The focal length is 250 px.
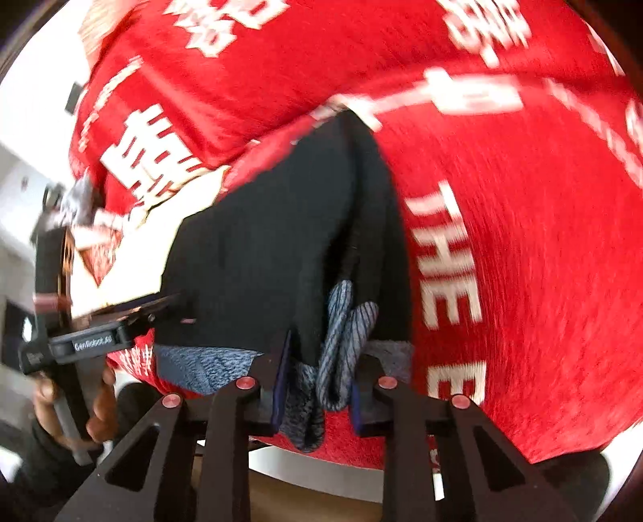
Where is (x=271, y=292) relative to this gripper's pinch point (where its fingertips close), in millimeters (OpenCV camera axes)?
(-29, -25, 24)

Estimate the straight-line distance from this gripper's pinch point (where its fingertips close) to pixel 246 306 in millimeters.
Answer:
59

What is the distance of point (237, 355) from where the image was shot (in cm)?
14.8

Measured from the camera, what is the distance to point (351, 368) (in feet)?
0.30

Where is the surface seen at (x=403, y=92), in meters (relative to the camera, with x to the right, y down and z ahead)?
(0.136, -0.283, 0.288)

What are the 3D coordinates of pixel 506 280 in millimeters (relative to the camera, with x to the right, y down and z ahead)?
(125, 4, 127)

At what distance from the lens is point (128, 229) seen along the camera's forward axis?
647 millimetres

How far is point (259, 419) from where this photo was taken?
2.63 inches

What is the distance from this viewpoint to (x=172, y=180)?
0.59m

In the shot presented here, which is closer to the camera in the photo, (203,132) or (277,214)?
(277,214)

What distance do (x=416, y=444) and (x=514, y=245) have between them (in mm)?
151

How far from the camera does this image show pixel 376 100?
308 mm

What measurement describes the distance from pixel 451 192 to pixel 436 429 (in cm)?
17.4

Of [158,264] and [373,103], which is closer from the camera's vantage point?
[373,103]

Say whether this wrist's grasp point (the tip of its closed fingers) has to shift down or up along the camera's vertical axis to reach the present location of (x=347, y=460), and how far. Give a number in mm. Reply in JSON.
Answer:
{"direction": "down", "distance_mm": 100}

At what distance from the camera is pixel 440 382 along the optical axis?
0.13 metres

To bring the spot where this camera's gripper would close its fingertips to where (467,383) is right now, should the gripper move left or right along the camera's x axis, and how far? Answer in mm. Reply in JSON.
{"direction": "right", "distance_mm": 93}

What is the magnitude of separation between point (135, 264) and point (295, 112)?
0.55m

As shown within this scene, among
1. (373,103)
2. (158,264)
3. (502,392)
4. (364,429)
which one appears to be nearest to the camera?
(364,429)

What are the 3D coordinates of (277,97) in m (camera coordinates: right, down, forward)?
(-0.072, -0.332, 0.375)

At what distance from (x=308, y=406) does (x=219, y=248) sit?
0.516 ft

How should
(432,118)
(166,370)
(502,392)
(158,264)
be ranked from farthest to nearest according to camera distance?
(158,264) → (432,118) → (166,370) → (502,392)

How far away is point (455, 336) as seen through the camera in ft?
0.45

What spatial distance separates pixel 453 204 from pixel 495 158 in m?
0.07

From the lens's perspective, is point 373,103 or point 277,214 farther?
point 373,103

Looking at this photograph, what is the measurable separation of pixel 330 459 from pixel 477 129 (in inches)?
13.06

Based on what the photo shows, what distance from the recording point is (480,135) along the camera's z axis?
0.582ft
